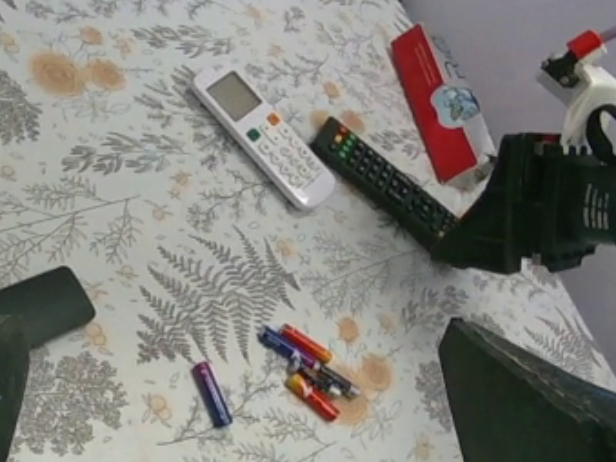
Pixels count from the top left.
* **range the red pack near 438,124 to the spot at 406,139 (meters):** 0.041
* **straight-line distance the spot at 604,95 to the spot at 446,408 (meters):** 0.263
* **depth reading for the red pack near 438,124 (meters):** 0.760
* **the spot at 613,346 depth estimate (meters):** 0.807
